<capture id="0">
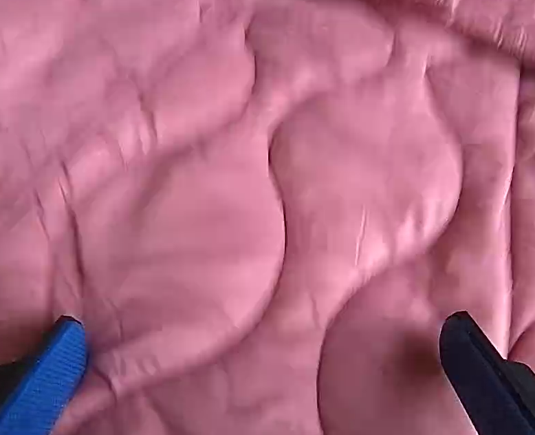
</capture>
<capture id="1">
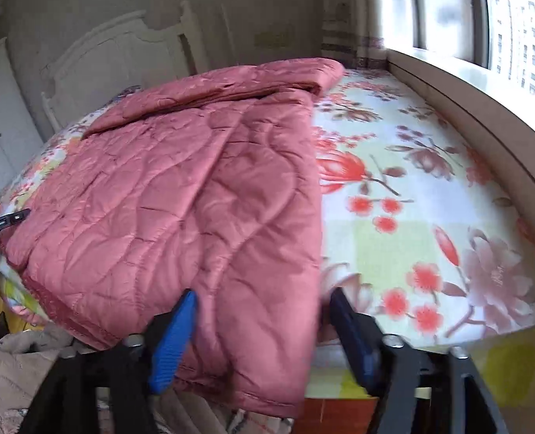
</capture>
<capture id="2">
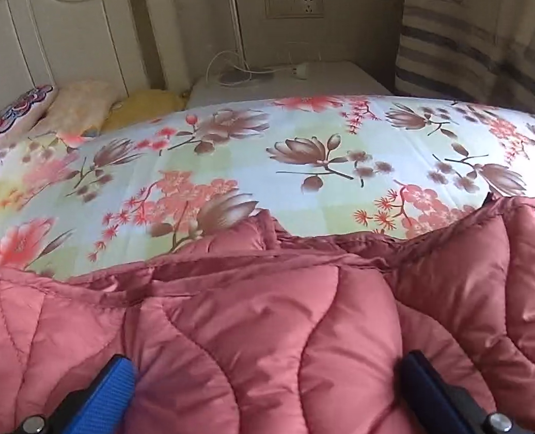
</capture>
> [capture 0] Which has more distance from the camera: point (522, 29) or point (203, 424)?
point (522, 29)
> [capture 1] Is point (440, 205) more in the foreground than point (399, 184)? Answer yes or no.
yes
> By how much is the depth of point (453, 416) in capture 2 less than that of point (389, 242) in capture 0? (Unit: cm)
7.7
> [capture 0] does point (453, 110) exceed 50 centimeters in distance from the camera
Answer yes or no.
no
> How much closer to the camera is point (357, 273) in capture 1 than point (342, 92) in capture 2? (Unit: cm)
62.9
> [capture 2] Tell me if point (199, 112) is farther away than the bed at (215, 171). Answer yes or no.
yes
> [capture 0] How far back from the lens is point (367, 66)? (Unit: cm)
20.2
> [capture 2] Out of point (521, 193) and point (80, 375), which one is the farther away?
point (521, 193)
